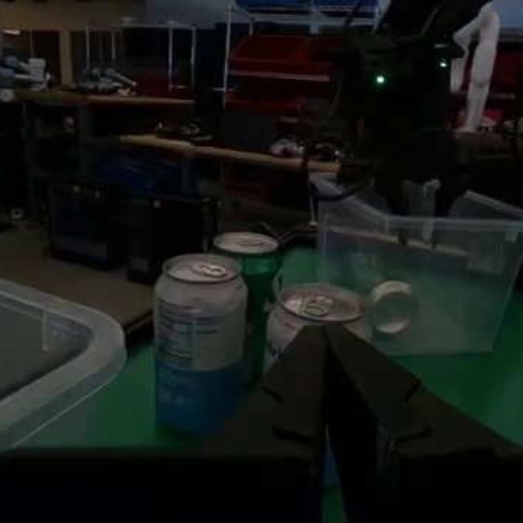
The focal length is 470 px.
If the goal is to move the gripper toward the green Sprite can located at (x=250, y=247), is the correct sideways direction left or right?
left

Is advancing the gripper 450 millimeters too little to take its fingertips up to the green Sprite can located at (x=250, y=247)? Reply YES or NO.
NO

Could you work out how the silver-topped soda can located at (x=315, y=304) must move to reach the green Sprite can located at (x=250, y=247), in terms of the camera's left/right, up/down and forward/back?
left 44 millimeters, up 38 millimeters and forward 99 millimeters

